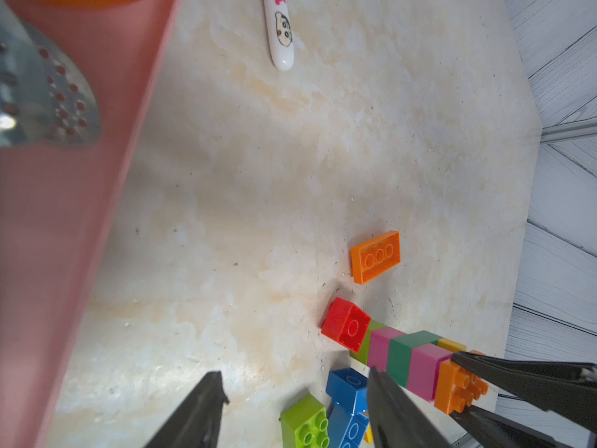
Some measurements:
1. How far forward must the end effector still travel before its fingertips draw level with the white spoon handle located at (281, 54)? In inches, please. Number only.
5.0
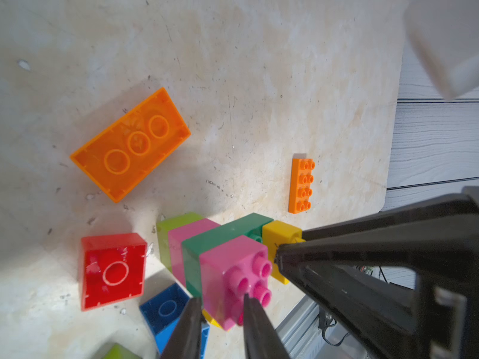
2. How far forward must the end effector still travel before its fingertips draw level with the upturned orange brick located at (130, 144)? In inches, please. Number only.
2.0
